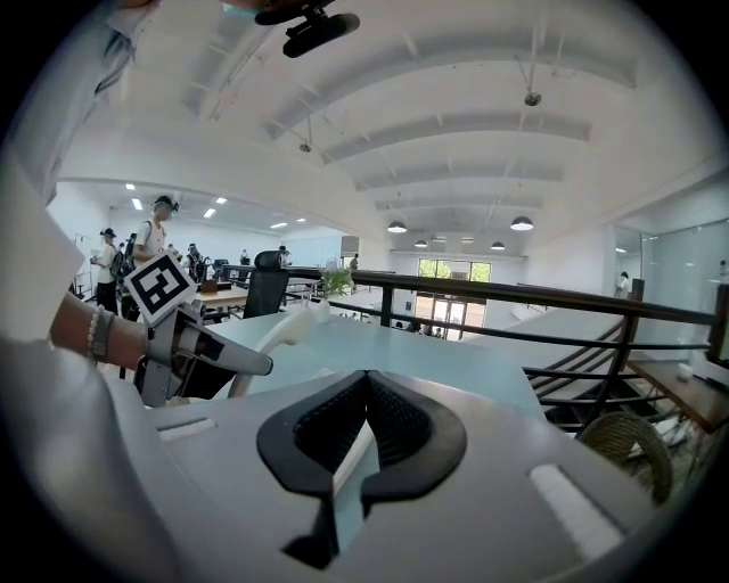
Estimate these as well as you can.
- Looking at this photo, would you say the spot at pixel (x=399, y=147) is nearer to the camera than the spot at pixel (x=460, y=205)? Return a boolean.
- True
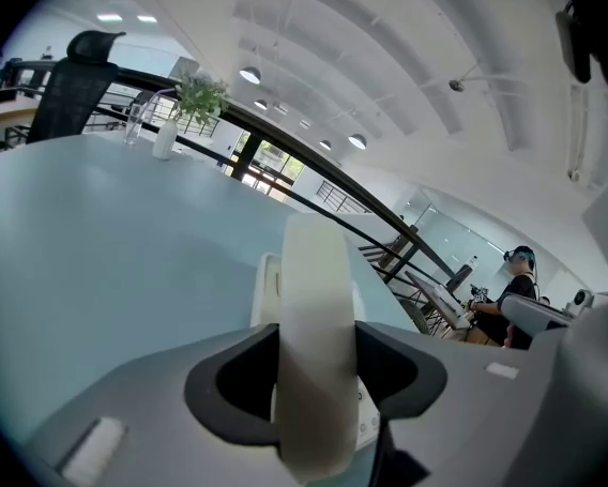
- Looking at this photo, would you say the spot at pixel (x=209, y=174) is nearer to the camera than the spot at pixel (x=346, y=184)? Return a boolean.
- True
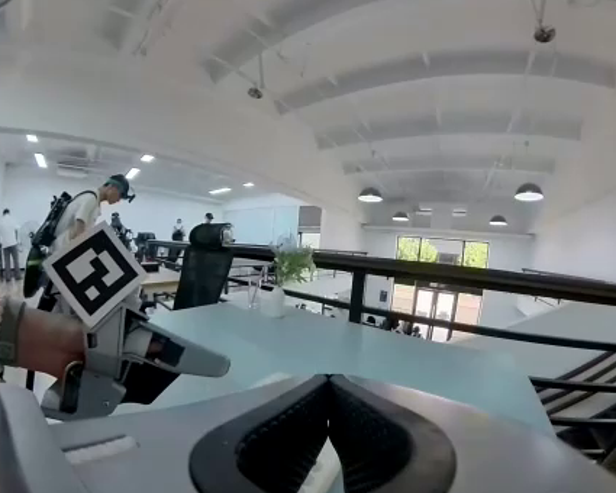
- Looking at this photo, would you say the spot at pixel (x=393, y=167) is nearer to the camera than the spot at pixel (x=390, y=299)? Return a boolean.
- True
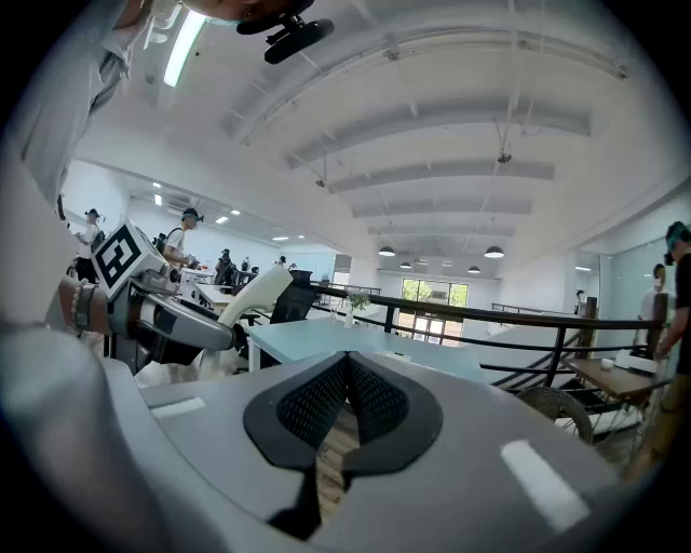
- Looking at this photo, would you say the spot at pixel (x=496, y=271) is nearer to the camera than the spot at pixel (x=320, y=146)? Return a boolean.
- False
